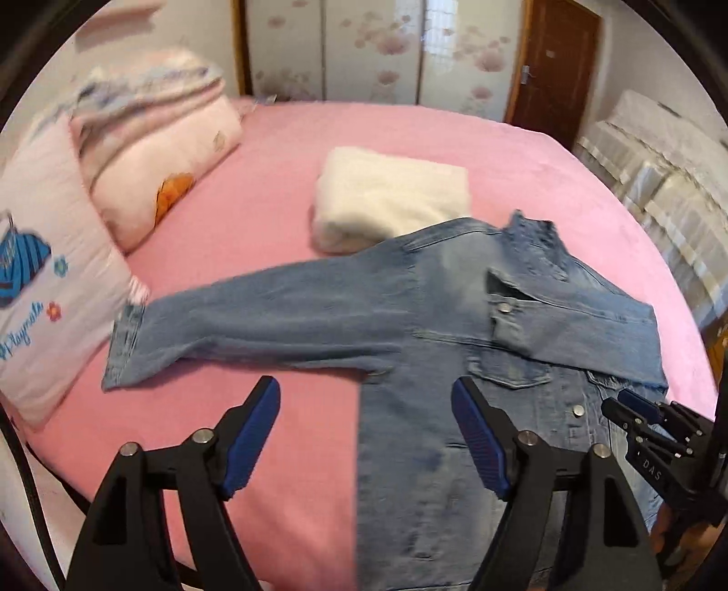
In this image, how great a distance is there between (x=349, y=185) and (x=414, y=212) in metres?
0.128

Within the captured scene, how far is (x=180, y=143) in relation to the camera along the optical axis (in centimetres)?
52.0

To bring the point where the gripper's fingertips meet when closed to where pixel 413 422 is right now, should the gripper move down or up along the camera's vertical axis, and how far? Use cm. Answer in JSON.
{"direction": "down", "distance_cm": 8.4}

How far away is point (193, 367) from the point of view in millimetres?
310

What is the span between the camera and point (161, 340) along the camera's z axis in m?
0.311

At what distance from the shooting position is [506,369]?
321 mm

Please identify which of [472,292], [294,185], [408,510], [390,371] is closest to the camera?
[408,510]

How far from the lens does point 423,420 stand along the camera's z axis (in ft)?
0.917

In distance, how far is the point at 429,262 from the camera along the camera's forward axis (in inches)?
15.91

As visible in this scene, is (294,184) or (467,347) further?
(294,184)

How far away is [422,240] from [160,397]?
1.426 ft

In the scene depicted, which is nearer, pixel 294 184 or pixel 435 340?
pixel 435 340

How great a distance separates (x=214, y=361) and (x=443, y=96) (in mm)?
2203

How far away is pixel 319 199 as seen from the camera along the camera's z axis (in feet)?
1.413

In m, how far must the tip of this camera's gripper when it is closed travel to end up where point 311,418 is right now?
0.182

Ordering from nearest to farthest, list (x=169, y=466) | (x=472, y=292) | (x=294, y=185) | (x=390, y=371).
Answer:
(x=169, y=466) → (x=390, y=371) → (x=472, y=292) → (x=294, y=185)

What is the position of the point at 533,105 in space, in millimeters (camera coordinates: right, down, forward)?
(1681, -2016, 1826)

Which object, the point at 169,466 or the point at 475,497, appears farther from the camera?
the point at 475,497

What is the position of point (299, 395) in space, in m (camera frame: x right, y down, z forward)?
(-0.070, 0.096, 0.298)

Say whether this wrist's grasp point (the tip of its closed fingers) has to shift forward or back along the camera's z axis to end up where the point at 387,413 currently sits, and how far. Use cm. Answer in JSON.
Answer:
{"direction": "forward", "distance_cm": 15.3}

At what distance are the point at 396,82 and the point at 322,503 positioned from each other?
2.284m

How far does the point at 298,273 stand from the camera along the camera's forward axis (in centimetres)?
41.1

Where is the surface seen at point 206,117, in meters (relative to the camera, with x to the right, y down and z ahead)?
(-0.459, -0.567, 0.589)

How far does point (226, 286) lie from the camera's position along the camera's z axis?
0.385 m

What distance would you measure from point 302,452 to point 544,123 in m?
3.273

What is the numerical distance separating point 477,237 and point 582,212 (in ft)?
1.636

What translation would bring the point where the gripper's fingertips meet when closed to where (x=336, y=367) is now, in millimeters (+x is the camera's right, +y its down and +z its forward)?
(-30, 31, 185)
